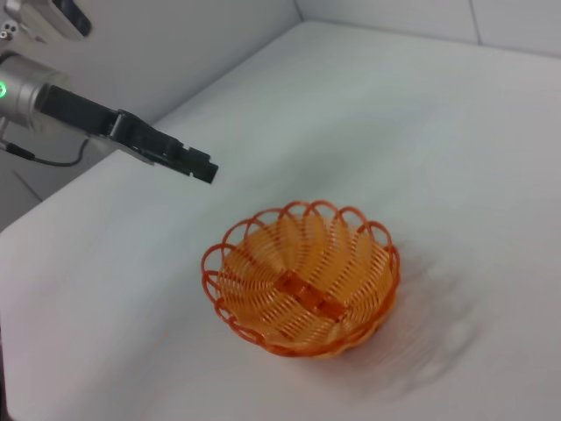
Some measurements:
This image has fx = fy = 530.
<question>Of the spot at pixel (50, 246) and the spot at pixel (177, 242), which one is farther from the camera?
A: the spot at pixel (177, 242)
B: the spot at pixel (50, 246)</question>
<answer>B</answer>
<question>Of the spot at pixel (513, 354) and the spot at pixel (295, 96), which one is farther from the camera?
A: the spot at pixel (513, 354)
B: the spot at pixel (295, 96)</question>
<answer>B</answer>
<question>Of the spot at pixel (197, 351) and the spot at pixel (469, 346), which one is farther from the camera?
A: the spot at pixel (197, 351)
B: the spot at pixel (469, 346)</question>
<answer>A</answer>
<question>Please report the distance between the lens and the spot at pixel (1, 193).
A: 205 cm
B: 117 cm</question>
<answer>B</answer>
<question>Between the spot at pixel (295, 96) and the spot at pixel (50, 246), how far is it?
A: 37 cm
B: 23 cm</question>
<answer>A</answer>
